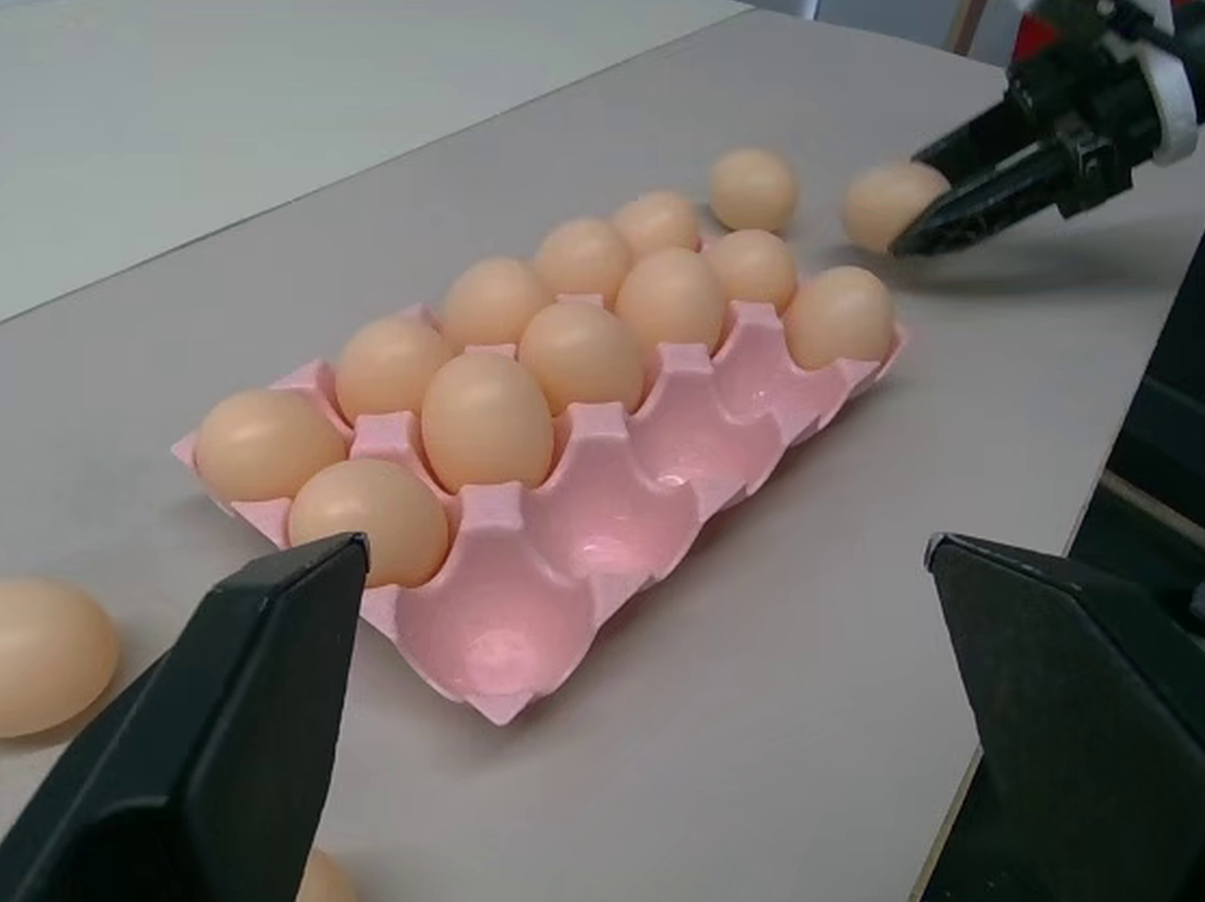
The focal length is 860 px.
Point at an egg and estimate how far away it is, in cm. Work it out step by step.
Location: (3, 658)
Edge pixels: (2, 580), (2, 736)
Span in pixels = 736 - 580 = 156 px
Actual span ≈ 3.6 cm
Depth = focal length · actual span / span in pixels = 860 · 3.6 / 156 = 19.8 cm
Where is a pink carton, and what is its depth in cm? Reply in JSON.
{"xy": [548, 561], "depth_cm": 23.3}
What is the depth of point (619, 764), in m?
0.214
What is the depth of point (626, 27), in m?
0.655
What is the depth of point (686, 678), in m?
0.233
